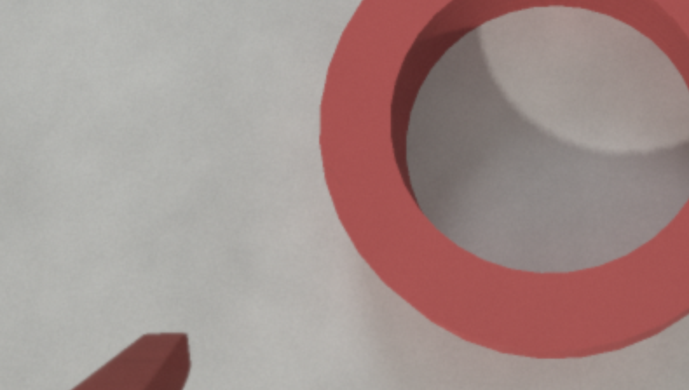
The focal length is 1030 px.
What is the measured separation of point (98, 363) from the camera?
0.274 metres

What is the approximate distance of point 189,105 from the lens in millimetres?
286

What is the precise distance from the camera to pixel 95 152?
28.8 cm

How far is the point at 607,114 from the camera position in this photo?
10.22 inches

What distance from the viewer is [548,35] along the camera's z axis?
0.268 metres

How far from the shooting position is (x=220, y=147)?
281 millimetres

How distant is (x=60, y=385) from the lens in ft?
0.901

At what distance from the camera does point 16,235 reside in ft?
0.943
